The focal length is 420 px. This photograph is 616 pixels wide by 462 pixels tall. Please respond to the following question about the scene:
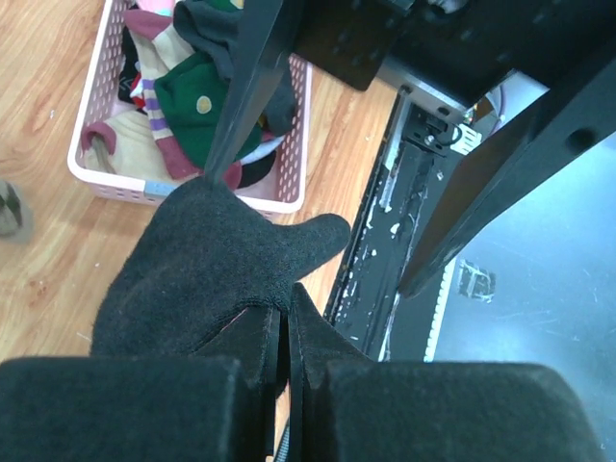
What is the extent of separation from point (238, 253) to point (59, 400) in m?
0.102

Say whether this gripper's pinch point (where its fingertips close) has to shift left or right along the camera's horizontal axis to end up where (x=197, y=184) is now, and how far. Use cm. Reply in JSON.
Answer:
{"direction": "left", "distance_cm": 3.7}

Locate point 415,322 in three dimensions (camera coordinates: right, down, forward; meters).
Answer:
(0.126, 0.109, 0.496)

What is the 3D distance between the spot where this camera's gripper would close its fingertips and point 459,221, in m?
0.066

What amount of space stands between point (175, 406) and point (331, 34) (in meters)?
0.167

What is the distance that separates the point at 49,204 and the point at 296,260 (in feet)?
1.179

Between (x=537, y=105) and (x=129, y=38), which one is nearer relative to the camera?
(x=537, y=105)

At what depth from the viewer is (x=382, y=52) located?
16.3cm

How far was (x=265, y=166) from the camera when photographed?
0.455 metres

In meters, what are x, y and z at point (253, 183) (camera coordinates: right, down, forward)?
(-0.060, -0.052, 0.457)

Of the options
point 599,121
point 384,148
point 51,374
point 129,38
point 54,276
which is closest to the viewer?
point 51,374

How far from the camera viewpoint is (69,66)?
1.449 feet

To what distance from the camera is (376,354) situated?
469 mm

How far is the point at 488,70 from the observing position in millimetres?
157

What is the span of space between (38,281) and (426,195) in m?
0.454

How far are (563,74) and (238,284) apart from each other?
0.415 feet

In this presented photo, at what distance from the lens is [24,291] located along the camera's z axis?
0.371 m

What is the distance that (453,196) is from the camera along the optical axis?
0.169 meters

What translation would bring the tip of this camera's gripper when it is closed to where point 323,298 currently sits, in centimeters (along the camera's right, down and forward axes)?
(2.5, 5.6, 32.0)

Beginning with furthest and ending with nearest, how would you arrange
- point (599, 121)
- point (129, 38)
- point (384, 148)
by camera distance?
point (384, 148) > point (129, 38) > point (599, 121)

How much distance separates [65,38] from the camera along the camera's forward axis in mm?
449

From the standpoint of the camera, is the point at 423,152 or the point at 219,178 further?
the point at 423,152

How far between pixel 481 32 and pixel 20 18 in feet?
1.650

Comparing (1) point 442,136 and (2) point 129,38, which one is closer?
(2) point 129,38

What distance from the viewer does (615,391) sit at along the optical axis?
1.880ft

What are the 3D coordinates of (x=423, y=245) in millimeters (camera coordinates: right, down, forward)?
(46, 6, 170)

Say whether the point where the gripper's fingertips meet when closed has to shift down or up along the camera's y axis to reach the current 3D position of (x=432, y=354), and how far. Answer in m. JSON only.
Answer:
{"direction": "down", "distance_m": 0.125}
